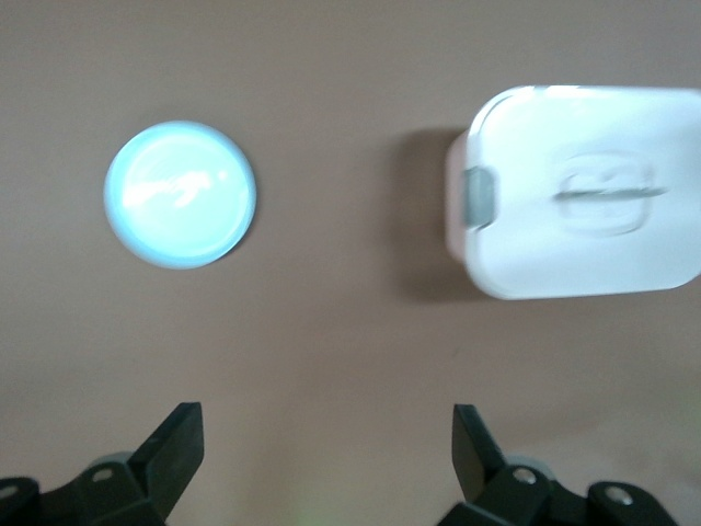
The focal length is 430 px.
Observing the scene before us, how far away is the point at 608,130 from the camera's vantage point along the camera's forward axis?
1.594 feet

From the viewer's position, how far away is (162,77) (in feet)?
1.788

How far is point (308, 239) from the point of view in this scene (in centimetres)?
60.4

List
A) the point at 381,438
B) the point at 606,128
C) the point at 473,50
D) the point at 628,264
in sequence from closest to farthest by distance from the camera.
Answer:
the point at 606,128 → the point at 628,264 → the point at 473,50 → the point at 381,438

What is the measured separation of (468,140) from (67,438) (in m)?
0.671

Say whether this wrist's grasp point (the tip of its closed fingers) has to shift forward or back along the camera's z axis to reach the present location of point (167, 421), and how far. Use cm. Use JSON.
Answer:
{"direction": "back", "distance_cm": 3.0}

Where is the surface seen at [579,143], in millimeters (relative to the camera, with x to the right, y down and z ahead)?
(259, -143, 482)

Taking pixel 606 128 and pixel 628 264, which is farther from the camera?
pixel 628 264

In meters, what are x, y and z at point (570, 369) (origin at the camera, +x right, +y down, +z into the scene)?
(0.358, 0.169, 0.699)

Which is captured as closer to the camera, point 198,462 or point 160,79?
point 198,462

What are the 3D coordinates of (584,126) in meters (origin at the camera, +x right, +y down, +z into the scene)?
(0.263, -0.161, 0.481)

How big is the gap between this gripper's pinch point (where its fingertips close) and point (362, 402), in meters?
0.512

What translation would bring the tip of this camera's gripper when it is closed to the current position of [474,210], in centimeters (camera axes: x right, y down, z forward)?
(14.4, -12.5, 30.6)

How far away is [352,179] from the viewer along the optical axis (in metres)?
0.600

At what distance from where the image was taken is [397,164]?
0.606m

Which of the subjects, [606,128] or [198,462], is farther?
[606,128]

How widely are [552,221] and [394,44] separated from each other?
0.321 metres

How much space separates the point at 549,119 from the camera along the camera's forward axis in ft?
1.550

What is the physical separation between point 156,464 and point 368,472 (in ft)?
2.055

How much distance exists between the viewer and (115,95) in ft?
1.772

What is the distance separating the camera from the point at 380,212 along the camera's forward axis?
0.613 metres

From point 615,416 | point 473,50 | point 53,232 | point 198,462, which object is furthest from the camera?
point 615,416

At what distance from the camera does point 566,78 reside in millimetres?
623

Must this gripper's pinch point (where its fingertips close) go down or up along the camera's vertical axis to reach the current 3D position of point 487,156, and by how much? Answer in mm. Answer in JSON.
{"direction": "up", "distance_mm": 185}

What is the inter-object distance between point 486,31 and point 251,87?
13.36 inches

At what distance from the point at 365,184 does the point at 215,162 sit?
0.675 ft

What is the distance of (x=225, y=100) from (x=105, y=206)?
21.2 centimetres
